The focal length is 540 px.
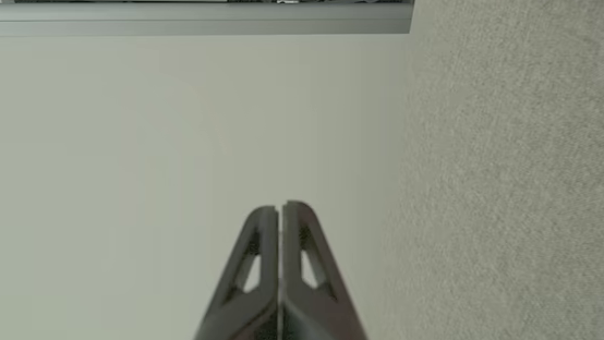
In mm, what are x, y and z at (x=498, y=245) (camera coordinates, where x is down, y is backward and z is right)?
(38, -278, 98)

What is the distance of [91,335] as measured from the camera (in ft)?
1.898

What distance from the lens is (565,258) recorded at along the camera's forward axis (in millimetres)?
228

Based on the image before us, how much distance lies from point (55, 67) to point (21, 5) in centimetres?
5.6

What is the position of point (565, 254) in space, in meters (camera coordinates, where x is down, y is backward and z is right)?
(0.034, -0.228, 0.108)

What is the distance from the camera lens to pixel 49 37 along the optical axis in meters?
0.426

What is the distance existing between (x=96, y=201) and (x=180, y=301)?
0.148m

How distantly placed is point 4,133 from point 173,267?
0.207 m

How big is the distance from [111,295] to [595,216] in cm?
47.6

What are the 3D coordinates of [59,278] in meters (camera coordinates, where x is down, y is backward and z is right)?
(0.109, -0.534, -0.245)

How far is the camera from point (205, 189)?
0.526 meters

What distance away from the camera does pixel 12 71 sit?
1.398 ft

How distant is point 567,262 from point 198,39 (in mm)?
375

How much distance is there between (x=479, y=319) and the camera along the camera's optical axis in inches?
11.96

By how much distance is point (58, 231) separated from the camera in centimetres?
50.6

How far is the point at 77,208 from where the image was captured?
49.6cm

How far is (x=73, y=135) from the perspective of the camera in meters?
0.459
